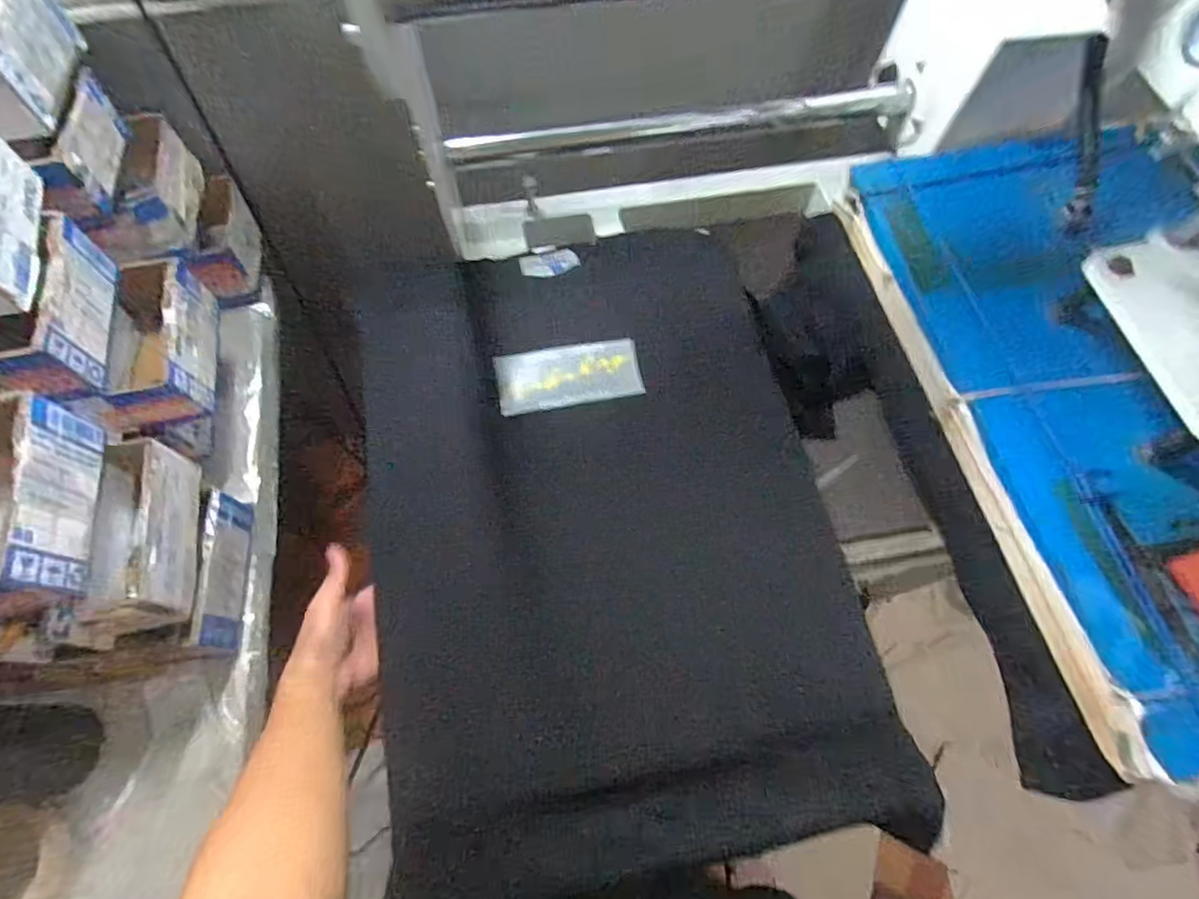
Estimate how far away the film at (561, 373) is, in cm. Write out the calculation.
Opposite edges: (496, 387), (639, 364)
Actual span ≈ 14.4 cm
Apparent span = √((639 − 496)² + (387 − 364)²) = 145 px
Focal length ≈ 570 px
Depth = focal length × actual span ÷ apparent span = 570 × 14.4 ÷ 145 = 56.6 cm
